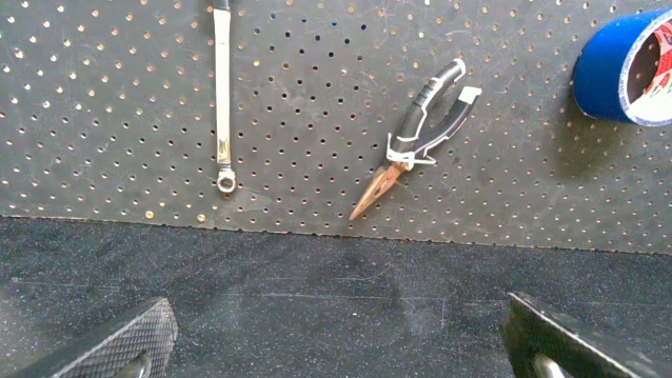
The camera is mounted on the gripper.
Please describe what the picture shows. The picture shows a wrench, a pair of pliers and a blue object against a grey perforated board, above a dark speckled surface with gripper fingers at the lower edges.
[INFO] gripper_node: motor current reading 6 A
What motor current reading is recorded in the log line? 6 A
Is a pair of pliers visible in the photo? Yes, it is.
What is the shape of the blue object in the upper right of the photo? The blue object is cylindrical.
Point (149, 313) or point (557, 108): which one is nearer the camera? Going with point (149, 313).
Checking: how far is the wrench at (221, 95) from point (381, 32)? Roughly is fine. Roughly 153 mm.
